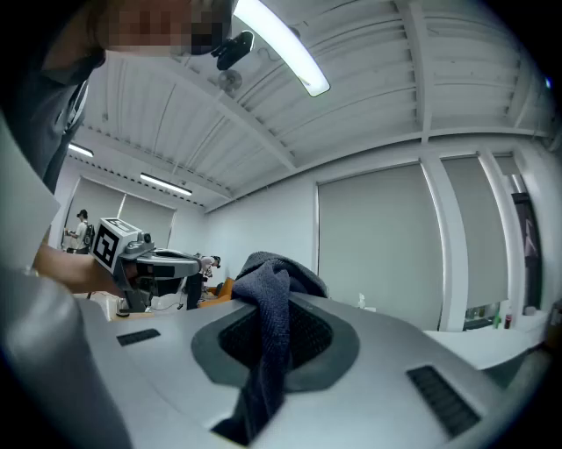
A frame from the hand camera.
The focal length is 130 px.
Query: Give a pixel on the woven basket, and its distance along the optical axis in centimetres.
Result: The camera can't see the woven basket from here.
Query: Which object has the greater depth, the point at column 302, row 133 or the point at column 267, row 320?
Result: the point at column 302, row 133
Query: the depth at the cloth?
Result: 8 cm
